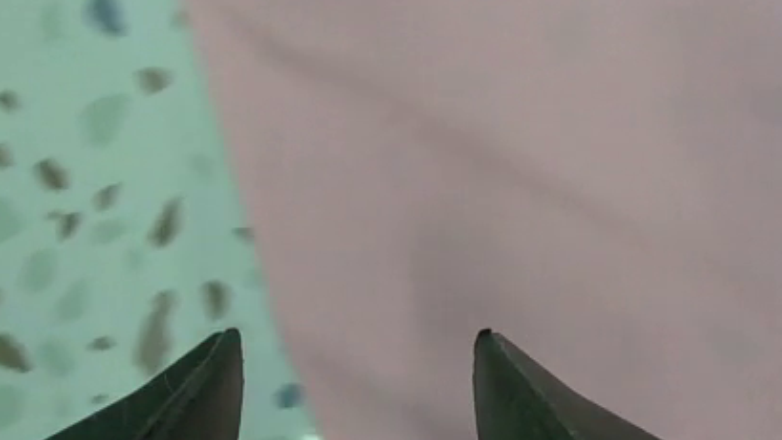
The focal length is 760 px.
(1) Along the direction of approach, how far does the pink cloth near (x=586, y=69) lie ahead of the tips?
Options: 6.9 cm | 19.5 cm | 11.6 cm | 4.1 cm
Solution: 11.6 cm
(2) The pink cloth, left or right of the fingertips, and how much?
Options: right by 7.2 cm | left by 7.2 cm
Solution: right by 7.2 cm
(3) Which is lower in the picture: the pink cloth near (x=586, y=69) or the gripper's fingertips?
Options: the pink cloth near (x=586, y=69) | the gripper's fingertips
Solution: the gripper's fingertips
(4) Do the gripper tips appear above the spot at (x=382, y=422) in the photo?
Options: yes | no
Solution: yes
